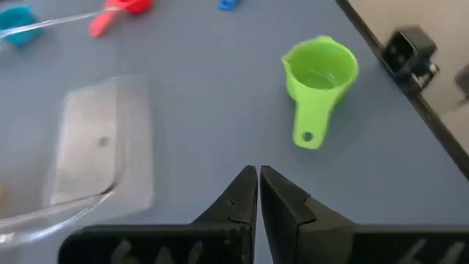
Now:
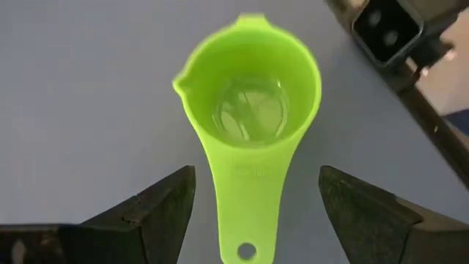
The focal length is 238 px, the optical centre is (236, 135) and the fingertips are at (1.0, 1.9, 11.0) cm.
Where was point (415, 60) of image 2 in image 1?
[415, 73]
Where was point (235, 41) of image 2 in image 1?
[314, 47]
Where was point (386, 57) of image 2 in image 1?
[397, 69]
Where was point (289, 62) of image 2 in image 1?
[339, 60]
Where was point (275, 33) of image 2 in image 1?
[336, 44]
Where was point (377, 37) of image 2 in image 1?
[393, 58]
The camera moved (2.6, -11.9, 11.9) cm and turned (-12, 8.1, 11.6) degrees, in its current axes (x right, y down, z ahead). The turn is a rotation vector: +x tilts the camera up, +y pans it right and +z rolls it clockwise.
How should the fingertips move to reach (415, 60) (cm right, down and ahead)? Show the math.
In image 1: (415, 73)
Lens distortion: small
With the camera's turn undone = (415, 73) rotated by (12, -8.1, -11.6) degrees = (360, -8)
Parallax in y = -8 - 60 = -68 px
Pixels from centre = -8 - 135 = -143 px
Depth = (focal length * move down - pixels from centre * move ahead) / parallax = (238 * (-11.9) - (-143) * 11.9) / (-68) = (-2832.2 - (-1701.7)) / (-68) = -1130.5 / (-68) = 16.6 cm
Right of the camera: about 12.7 cm
Down from the camera: about -5.3 cm
Offset = (right, down, depth) - fingertips = (12.7, -5.3, 16.6) - (1.0, 1.9, 11.0) = (11.7, -7.2, 5.6) cm
Between the fingers? no
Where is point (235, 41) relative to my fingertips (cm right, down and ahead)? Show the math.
In image 1: (314, 47)
Lens distortion: small
With the camera's turn undone = (314, 47) rotated by (12, -8.1, -11.6) degrees = (259, -23)
Parallax in y = -23 - 41 = -64 px
Pixels from centre = -23 - 135 = -158 px
Depth = (focal length * move down - pixels from centre * move ahead) / parallax = (238 * (-11.9) - (-158) * 11.9) / (-64) = (-2832.2 - (-1880.2)) / (-64) = -952 / (-64) = 14.9 cm
Right of the camera = (x - centre x) * depth / focal length = (235 - 236) * 14.9 / 238 = -0.1 cm
Down from the camera = (y - centre y) * depth / focal length = (41 - 135) * 14.9 / 238 = -5.9 cm
Offset = (right, down, depth) - fingertips = (-0.1, -5.9, 14.9) - (1.0, 1.9, 11.0) = (-1.1, -7.8, 3.9) cm
Between the fingers? no
